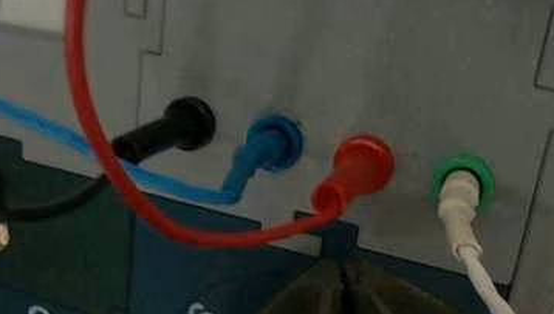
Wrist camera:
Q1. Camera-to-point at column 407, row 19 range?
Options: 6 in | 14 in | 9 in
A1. 6 in

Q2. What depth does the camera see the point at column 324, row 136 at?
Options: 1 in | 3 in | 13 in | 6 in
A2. 6 in

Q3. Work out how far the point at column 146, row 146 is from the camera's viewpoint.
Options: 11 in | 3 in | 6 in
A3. 6 in

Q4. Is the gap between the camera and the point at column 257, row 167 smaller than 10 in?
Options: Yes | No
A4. Yes

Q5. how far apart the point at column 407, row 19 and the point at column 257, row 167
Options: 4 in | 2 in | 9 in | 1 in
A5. 2 in

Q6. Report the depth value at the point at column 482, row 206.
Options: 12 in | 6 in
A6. 6 in

